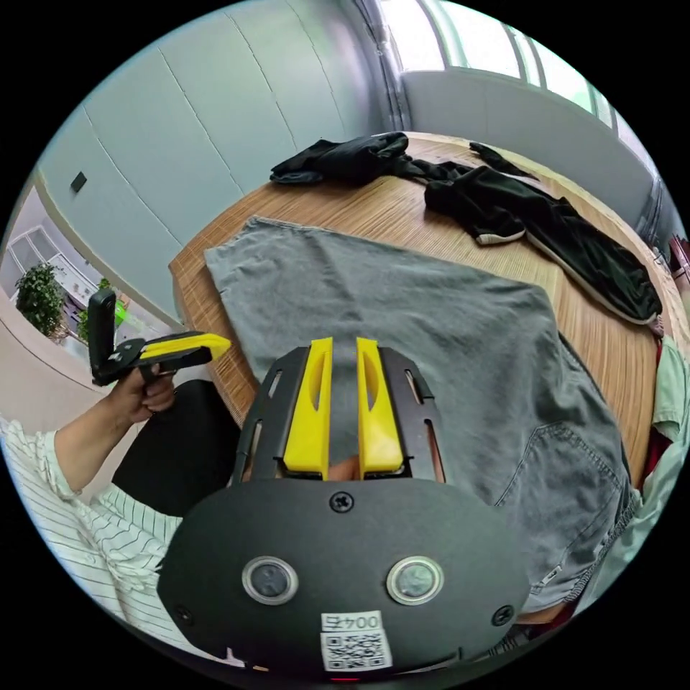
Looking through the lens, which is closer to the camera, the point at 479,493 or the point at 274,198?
the point at 479,493

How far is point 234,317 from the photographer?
358mm

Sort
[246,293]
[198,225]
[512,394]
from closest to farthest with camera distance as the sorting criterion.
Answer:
[512,394], [246,293], [198,225]

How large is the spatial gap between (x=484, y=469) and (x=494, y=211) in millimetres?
491

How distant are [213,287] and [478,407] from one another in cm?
60.3

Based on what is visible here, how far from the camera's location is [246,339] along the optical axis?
325mm

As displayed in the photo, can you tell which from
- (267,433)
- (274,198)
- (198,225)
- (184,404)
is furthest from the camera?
(198,225)

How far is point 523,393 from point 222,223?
3.239 feet

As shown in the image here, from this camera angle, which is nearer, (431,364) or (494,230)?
(431,364)

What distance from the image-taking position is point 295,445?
2.53 inches

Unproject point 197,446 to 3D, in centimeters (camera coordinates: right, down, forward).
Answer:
(-26.6, 17.1, 27.3)

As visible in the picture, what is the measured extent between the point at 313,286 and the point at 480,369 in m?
0.299

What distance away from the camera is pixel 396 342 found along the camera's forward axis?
271 mm

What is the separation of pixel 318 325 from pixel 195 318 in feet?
1.144

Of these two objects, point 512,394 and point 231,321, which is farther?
point 231,321

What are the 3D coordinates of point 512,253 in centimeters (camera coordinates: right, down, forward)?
(34.5, -20.2, 30.4)

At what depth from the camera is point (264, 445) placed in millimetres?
63

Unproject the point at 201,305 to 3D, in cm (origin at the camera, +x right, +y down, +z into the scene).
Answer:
(-36.9, -11.3, 42.4)

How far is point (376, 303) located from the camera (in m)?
0.302

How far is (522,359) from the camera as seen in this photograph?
0.694 ft

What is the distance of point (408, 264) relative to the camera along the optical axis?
320 millimetres

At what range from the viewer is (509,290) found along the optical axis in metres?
0.245

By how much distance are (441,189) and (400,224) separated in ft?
0.440
